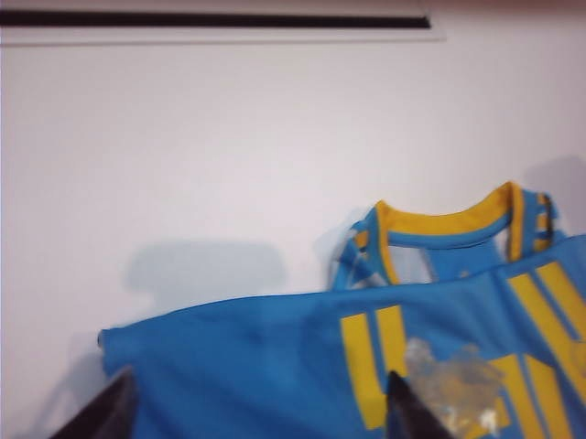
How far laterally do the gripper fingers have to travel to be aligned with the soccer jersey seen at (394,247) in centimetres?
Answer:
Right by 7.2 centimeters.
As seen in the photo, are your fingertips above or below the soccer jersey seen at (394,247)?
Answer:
Below.
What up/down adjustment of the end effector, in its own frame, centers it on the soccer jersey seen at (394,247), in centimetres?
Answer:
Down by 7.5 centimeters.
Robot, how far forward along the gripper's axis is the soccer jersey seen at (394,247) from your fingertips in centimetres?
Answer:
17.6 centimeters.
